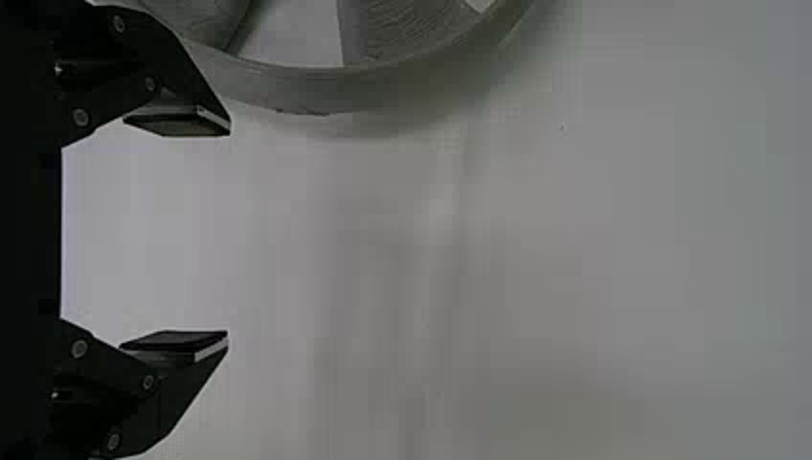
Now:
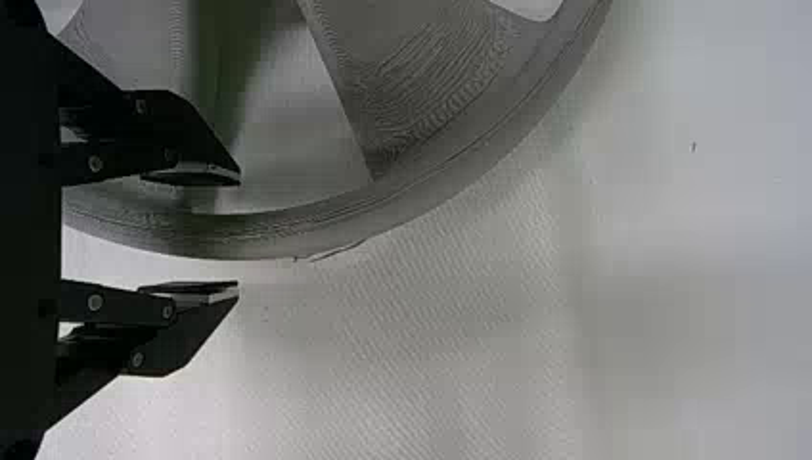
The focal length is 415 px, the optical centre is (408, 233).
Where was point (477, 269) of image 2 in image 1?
[399, 167]
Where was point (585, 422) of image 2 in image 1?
[443, 290]
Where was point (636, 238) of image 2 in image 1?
[510, 177]
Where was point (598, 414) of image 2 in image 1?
[454, 287]
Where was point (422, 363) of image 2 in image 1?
[343, 220]
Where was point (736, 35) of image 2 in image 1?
[608, 67]
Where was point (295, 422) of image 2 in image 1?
[242, 238]
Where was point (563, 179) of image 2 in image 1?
[473, 125]
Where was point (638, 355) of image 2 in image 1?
[491, 254]
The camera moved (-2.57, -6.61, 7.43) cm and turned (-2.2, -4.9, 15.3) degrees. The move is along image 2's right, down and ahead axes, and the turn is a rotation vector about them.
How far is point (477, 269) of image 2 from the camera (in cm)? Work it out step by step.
Same point in image 1: (399, 167)
Lens distortion: small
Corrected for the turn = (399, 167) rotated by (2.2, 4.9, -15.3) degrees = (415, 151)
Disparity in y = 151 - 269 = -118 px
Pixels from centre = 151 - 233 = -82 px
Depth = (focal length · move down - pixels from centre · move ahead) / disparity = (415 · (-6.61) - (-82) · 7.43) / (-118) = (-2743.15 - (-609.26)) / (-118) = -2133.89 / (-118) = 18.1 cm
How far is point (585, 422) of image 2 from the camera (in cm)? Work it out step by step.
Same point in image 1: (443, 290)
Lens distortion: small
Corrected for the turn = (443, 290) rotated by (2.2, 4.9, -15.3) degrees = (490, 259)
Disparity in y = 259 - 422 = -163 px
Pixels from centre = 259 - 233 = 26 px
Depth = (focal length · move down - pixels from centre · move ahead) / disparity = (415 · (-6.61) - 26 · 7.43) / (-163) = (-2743.15 - 193.18) / (-163) = -2936.33 / (-163) = 18.0 cm
